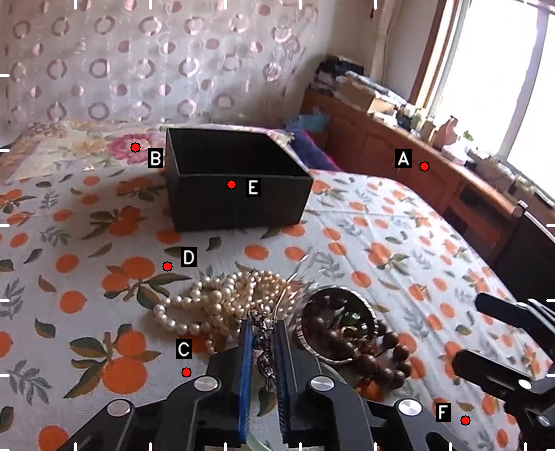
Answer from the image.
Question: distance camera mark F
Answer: About 0.146 m

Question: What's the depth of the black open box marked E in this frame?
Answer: About 0.232 m

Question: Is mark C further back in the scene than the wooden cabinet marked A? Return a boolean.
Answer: False

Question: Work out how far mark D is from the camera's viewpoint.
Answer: About 0.207 m

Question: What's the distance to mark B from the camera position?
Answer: About 0.990 m

